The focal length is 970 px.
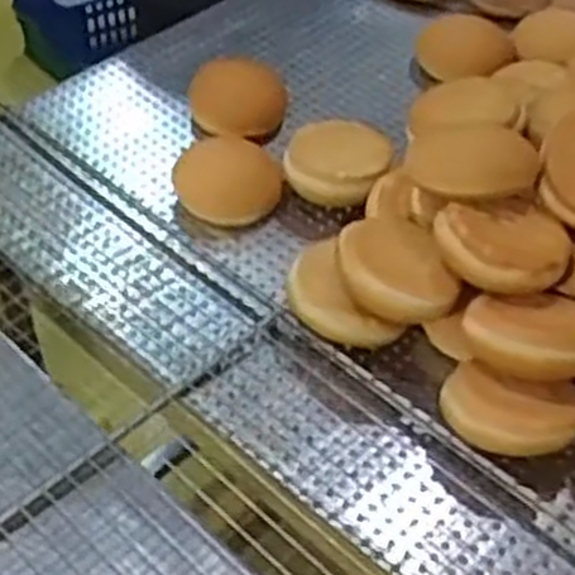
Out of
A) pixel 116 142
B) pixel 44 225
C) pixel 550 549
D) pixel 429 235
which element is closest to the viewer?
pixel 550 549

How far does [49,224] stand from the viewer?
867 millimetres

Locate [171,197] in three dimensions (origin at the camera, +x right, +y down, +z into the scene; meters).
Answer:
(-0.107, -0.082, 0.898)

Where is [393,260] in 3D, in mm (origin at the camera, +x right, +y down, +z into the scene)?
(78, -19, 721)

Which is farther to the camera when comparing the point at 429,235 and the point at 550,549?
the point at 429,235

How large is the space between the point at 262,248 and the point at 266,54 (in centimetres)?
25.3

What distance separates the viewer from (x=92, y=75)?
3.379ft

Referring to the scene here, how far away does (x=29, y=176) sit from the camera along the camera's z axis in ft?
3.013

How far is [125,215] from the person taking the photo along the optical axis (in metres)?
0.890

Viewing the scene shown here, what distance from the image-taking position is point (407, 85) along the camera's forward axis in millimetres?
1030

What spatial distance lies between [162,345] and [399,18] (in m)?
0.535

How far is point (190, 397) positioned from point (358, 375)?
0.419 ft

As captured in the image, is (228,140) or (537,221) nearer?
(537,221)

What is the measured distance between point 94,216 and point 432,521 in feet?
1.365

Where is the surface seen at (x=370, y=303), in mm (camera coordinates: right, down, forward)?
(62, 12, 724)

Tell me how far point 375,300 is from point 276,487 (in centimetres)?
15.7

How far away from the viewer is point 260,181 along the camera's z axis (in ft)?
3.007

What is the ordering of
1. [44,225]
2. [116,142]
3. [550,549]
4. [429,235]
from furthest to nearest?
[116,142] > [44,225] > [429,235] > [550,549]

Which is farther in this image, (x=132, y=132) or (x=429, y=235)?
(x=132, y=132)

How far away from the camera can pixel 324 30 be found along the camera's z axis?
1.075 meters

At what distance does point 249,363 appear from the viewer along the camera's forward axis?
2.480ft

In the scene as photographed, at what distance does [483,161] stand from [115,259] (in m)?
0.323

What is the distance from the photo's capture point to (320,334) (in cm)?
74.7
